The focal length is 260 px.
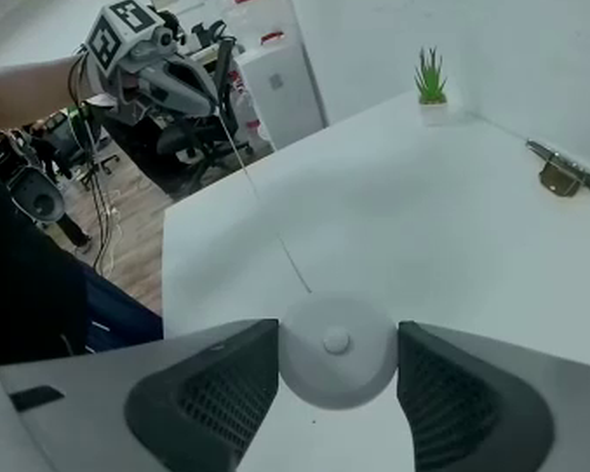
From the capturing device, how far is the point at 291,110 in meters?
1.198

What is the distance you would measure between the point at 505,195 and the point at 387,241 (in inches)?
6.81

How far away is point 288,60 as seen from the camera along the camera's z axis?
3.379 ft

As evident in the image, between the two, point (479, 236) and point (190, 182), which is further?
point (190, 182)

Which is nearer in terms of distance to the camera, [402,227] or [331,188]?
[402,227]

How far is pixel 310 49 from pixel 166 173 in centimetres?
161.4

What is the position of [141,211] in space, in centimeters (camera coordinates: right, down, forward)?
(-142.3, -19.2, 235.0)

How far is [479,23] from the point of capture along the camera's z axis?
0.264 meters

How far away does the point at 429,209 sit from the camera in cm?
30.8

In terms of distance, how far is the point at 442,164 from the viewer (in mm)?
345

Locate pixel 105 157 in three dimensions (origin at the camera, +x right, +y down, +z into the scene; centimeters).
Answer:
(-304.5, -112.2, 373.9)

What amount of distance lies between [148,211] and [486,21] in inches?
103.16

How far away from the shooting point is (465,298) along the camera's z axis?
8.99 inches

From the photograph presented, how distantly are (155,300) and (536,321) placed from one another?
5.921ft

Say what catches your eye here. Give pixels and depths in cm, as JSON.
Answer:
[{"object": "round white tape measure case", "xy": [340, 356], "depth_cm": 9.9}]

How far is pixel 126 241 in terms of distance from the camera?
2142 mm

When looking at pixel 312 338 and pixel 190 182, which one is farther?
pixel 190 182

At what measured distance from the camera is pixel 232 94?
2021 mm
